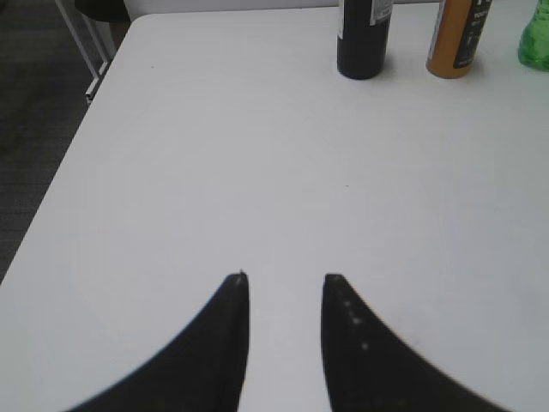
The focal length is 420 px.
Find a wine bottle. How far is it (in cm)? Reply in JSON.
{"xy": [364, 39], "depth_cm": 48.4}
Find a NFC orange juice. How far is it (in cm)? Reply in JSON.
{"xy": [461, 39], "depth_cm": 47.3}
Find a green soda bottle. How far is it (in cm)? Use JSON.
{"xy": [536, 44], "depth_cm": 49.9}
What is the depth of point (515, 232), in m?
0.37
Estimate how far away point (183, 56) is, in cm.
58.3
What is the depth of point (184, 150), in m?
0.46
